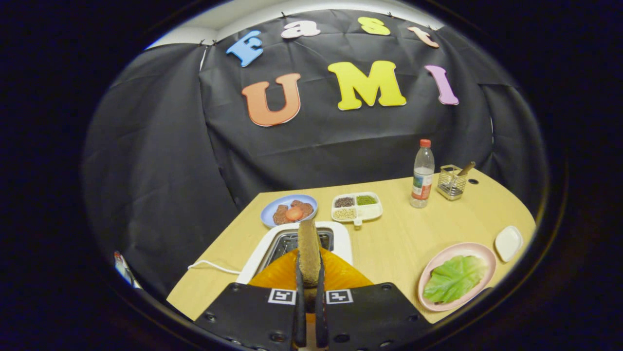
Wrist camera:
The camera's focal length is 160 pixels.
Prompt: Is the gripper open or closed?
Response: It is closed around a brown, bread-like piece.

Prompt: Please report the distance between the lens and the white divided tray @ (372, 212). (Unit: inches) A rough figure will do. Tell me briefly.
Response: From where the picture was taken, the white divided tray @ (372, 212) is about 18 inches away.

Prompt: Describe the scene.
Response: A gripper holds a brown, bread-like piece over a white appliance on a light wooden table. Around it are a blue dish of reddish-brown food, a divided white tray, a bottle, a small wire basket and a pink dish with a green leaf. Colorful letters hang on black cloth behind the table.

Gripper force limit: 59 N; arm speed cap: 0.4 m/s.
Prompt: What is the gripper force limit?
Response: 59 N

